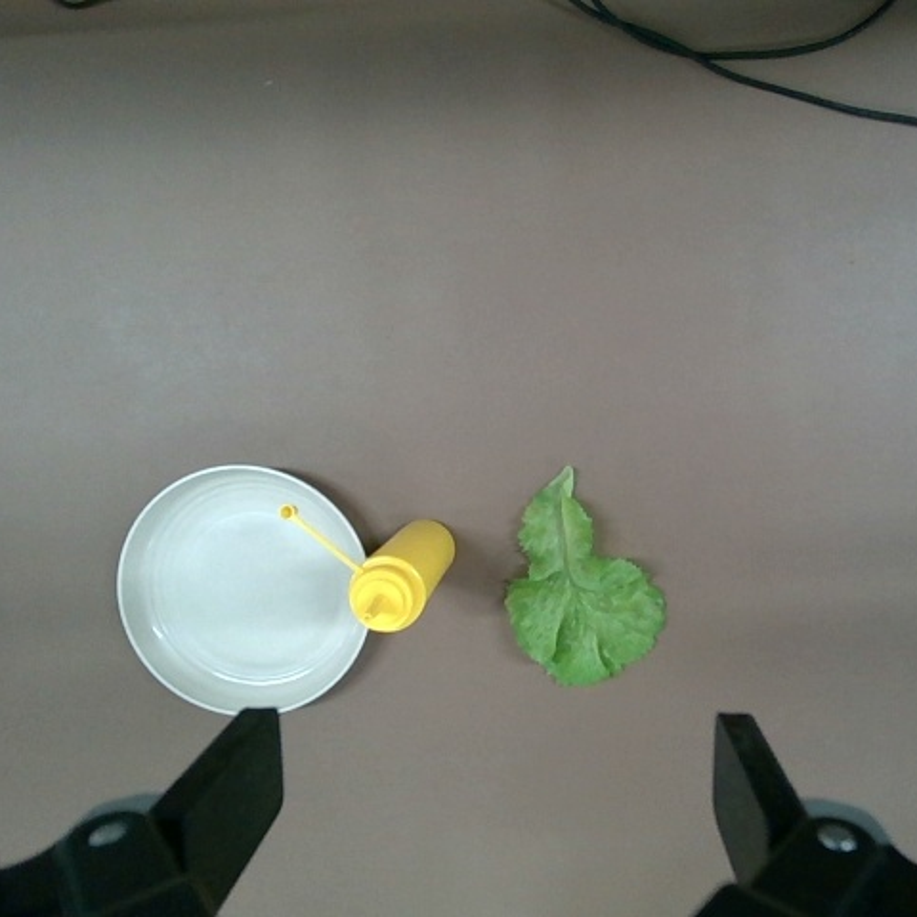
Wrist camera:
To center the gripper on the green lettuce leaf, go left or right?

Going by the photo, right.

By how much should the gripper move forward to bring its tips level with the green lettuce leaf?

Estimated 15.9 in.

